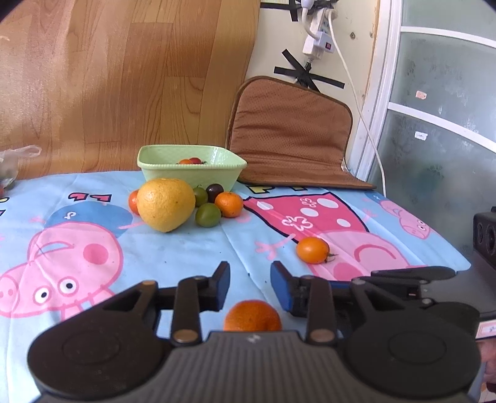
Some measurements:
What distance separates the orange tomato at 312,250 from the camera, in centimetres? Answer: 23.7 cm
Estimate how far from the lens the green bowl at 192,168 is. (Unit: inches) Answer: 12.1 in
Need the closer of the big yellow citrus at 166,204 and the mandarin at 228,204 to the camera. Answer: The big yellow citrus
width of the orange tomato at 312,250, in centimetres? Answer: 3.7 cm
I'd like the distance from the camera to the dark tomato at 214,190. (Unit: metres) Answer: 0.321 m
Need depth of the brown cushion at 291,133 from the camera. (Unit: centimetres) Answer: 55.6 cm
